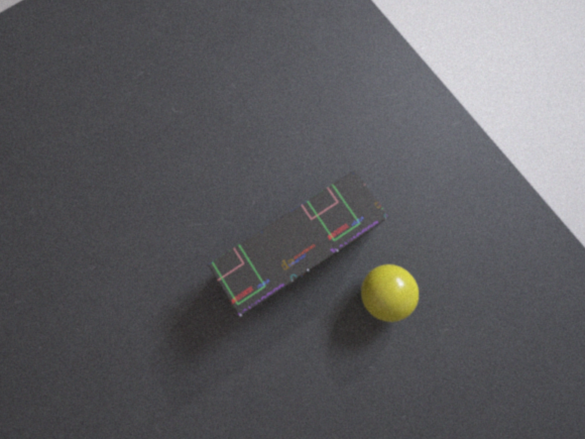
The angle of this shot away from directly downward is 10°.
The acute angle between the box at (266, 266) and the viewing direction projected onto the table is 57°.
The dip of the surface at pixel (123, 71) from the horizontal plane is 0°.
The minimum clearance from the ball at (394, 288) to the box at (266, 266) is 2.6 cm.
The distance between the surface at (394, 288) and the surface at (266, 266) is 9.3 cm.
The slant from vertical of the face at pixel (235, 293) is 90°.
